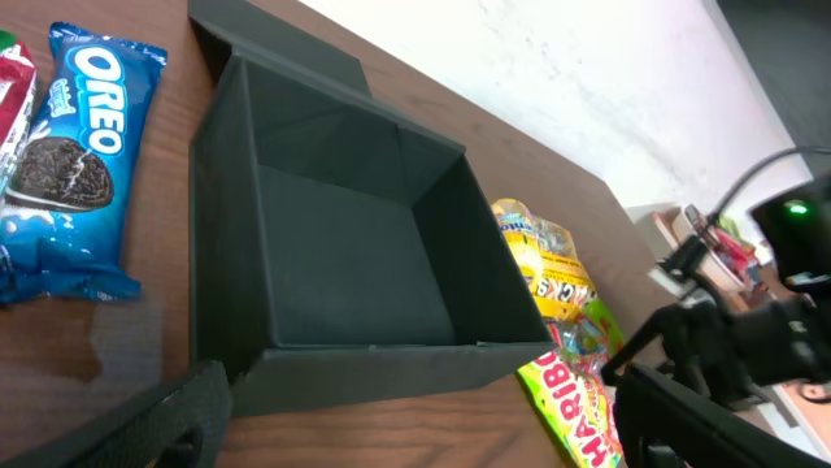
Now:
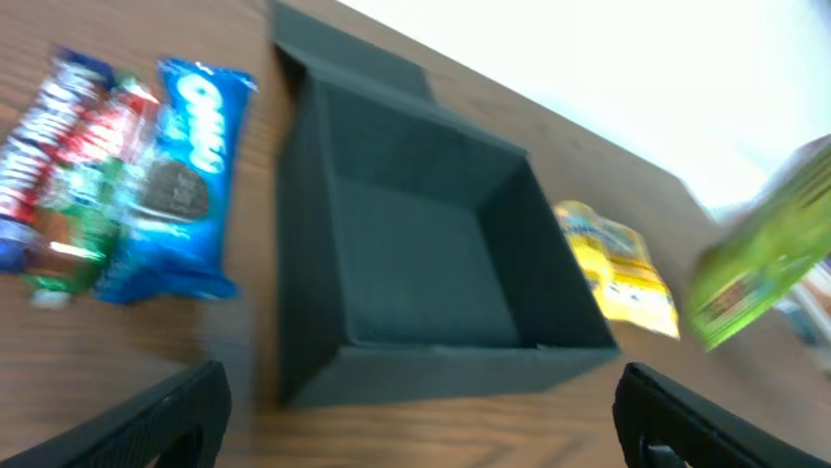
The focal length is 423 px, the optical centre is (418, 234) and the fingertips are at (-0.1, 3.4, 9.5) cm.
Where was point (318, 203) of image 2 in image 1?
[239, 191]
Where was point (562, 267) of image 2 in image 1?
[499, 263]
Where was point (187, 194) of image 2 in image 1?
[77, 178]
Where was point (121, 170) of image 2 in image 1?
out of view
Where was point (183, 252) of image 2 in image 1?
[72, 246]
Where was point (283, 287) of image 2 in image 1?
[199, 287]
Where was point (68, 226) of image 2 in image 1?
out of view
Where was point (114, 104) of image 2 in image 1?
out of view
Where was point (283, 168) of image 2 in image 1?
[200, 153]
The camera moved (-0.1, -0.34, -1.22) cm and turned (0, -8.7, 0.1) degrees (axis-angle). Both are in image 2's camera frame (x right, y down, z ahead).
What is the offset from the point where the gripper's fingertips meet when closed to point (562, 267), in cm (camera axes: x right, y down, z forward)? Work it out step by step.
Same point in image 1: (499, 263)
Lens distortion: small
Without the rotation = (499, 263) rotated by (0, 8.7, -0.1) degrees = (568, 264)
Shift in x = 568 − 562 = 6 px, too small to triangulate
Estimated depth ≈ 31.5 cm
Right of the camera = (x − centre x) × depth / focal length = (562 − 418) × 31.5 / 423 = 10.7 cm
Down from the camera = (y − centre y) × depth / focal length = (267 − 234) × 31.5 / 423 = 2.5 cm
From the fingertips = (right, down, depth) − fingertips = (10.7, 2.5, 31.5) − (-0.1, 3.4, 9.5) = (10.8, -0.9, 22.0) cm
Between the fingers? no
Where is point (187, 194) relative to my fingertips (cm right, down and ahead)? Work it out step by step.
Same point in image 1: (77, 178)
Lens distortion: small, but the parallax is too slight for a reliable depth
Estimated depth ≈ 21.0 cm
Right of the camera = (x − centre x) × depth / focal length = (187 − 418) × 21.0 / 423 = -11.5 cm
Down from the camera = (y − centre y) × depth / focal length = (194 − 234) × 21.0 / 423 = -2.0 cm
From the fingertips = (right, down, depth) − fingertips = (-11.5, -2.0, 21.0) − (-0.1, 3.4, 9.5) = (-11.4, -5.4, 11.5) cm
Between the fingers? no
